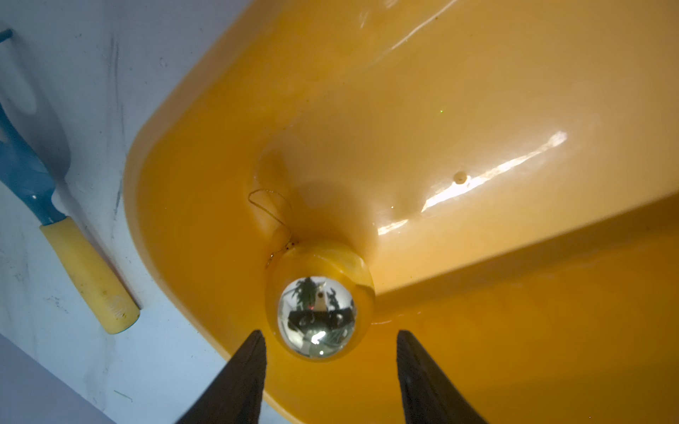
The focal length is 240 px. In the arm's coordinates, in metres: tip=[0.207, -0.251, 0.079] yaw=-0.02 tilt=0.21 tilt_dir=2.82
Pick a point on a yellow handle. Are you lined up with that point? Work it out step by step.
Yellow handle: pixel (102, 290)
Where the gripper would land: (341, 310)
Offset right in the image ≈ -0.201 m
Offset up in the image ≈ -0.049 m (measured in the arm's xy plane; from this camera angle, the point appears above the landing spot)
Image right, in the arm's axes = (cos(yaw), sin(yaw)) = (cos(-0.02), sin(-0.02)) = (1.000, -0.020)
Image up, in the arm's axes = (-sin(yaw), cos(yaw)) = (0.020, 1.000)
Move = offset right × image right + offset up × image up = -0.201 × (1.000, -0.020) + (-0.049) × (0.020, 1.000) = (-0.202, -0.045) m
Goal = tip + move = (0.207, -0.251) + (-0.202, -0.045) = (0.005, -0.296) m
Length of the move = √((-0.202)² + (-0.045)²) = 0.207 m
Lined up (within 0.02 m)? 0.207 ≥ 0.02, so no
